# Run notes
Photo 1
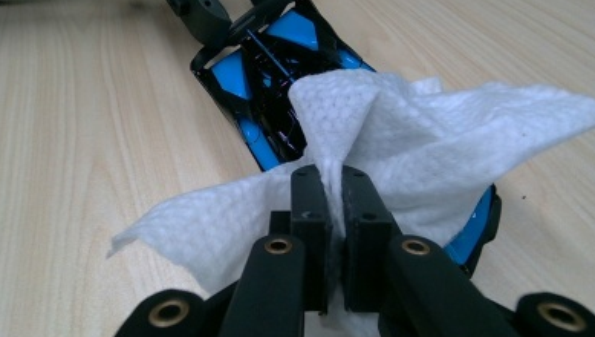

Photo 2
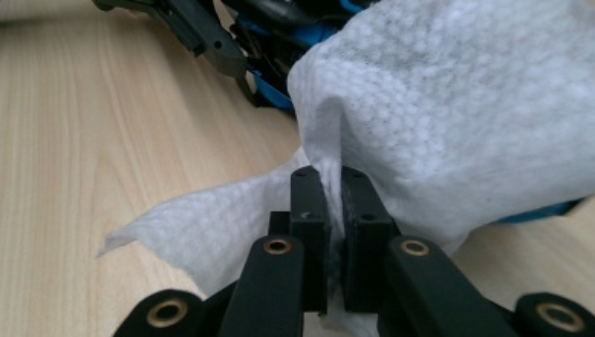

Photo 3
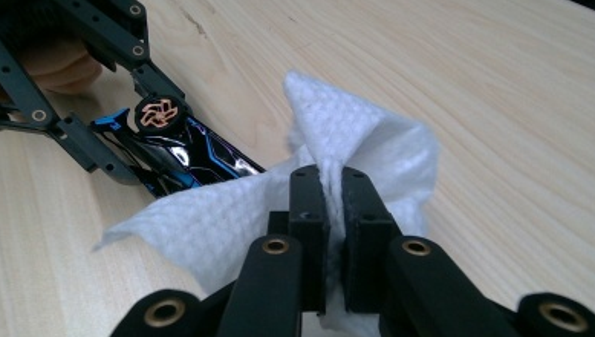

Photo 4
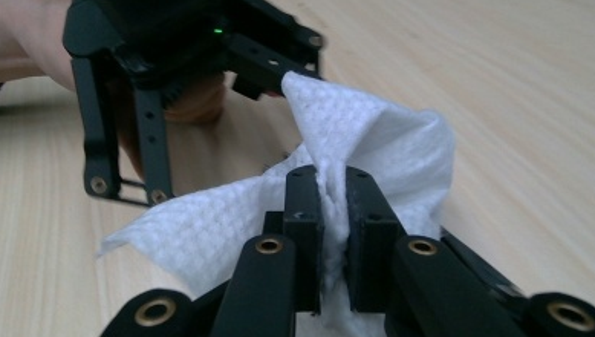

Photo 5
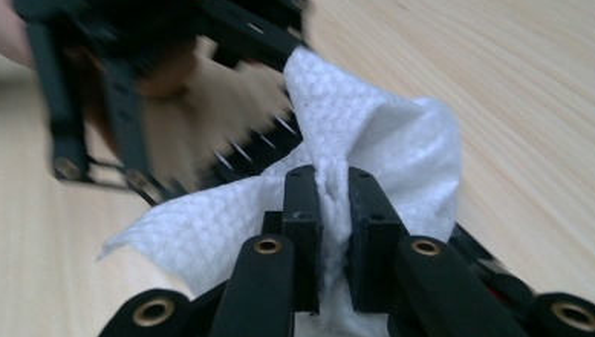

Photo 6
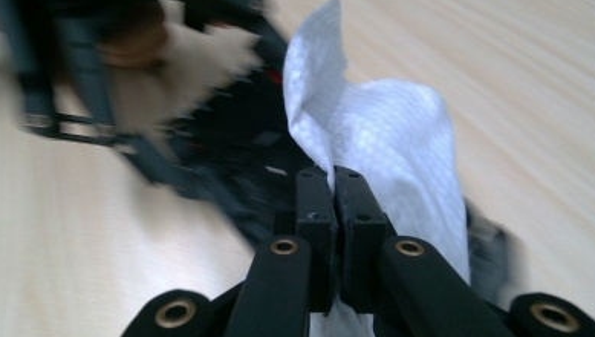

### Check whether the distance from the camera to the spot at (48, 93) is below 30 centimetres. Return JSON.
{"value": true}

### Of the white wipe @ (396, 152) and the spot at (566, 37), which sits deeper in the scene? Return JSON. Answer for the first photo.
{"value": "spot at (566, 37)"}

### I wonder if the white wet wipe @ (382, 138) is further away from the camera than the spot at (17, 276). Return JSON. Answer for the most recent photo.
{"value": false}

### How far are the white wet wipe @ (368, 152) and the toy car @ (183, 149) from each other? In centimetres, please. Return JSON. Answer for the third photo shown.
{"value_cm": 8.0}

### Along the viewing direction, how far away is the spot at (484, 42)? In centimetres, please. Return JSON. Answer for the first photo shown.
{"value_cm": 21.2}

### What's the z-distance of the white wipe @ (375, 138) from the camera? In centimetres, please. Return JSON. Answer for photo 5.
{"value_cm": 11.3}

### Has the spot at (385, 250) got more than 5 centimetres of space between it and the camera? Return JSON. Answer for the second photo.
{"value": true}

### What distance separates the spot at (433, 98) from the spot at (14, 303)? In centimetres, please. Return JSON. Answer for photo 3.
{"value_cm": 28.3}

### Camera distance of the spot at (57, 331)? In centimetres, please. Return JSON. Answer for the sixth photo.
{"value_cm": 13.0}

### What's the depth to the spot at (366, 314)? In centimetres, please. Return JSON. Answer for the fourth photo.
{"value_cm": 8.1}

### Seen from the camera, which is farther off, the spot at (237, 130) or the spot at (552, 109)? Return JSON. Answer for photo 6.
{"value": "spot at (552, 109)"}

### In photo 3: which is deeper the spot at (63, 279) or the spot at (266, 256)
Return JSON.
{"value": "spot at (63, 279)"}

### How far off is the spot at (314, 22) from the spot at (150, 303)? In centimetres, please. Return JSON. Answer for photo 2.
{"value_cm": 10.4}

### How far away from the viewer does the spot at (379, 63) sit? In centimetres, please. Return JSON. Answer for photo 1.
{"value_cm": 20.4}

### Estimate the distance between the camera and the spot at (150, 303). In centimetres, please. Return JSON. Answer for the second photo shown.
{"value_cm": 5.7}

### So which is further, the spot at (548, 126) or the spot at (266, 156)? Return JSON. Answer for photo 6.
{"value": "spot at (548, 126)"}

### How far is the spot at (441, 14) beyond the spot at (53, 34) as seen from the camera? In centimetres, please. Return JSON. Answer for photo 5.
{"value_cm": 13.7}

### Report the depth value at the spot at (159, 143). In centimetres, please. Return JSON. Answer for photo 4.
{"value_cm": 13.5}

